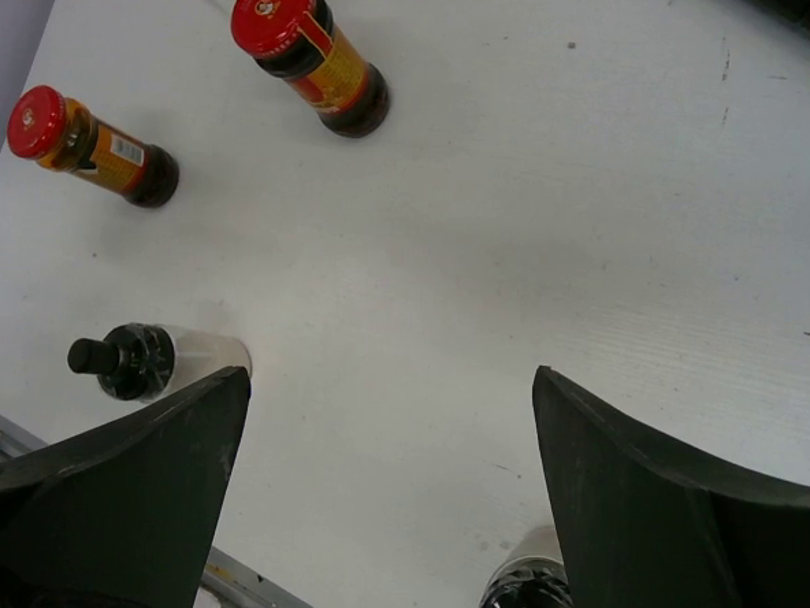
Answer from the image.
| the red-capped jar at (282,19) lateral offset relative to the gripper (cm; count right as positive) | -8.2 |
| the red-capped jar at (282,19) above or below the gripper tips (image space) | above |
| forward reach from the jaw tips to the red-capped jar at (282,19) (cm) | 29.7 |
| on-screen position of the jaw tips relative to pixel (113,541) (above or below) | above |
